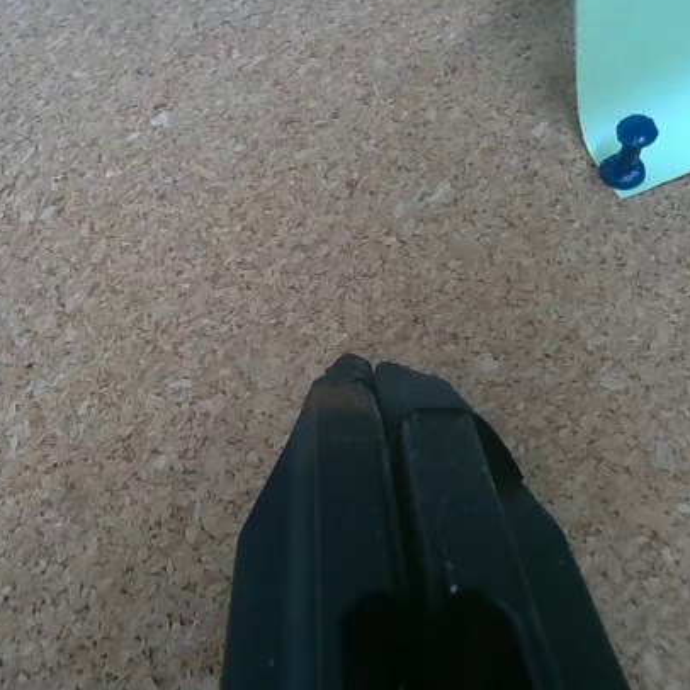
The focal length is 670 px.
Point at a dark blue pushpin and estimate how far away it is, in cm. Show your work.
Position in the image: (622, 169)
Edges: (615, 188), (646, 116)
Apparent size = sqrt((646 - 615)^2 + (188 - 116)^2) = 78 px
Real size: about 1.3 cm
Distance = focal length * real size / apparent size = 670 * 1.3 / 78 = 11.2 cm
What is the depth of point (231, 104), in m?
0.143
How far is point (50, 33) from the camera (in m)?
0.162
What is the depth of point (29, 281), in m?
0.125
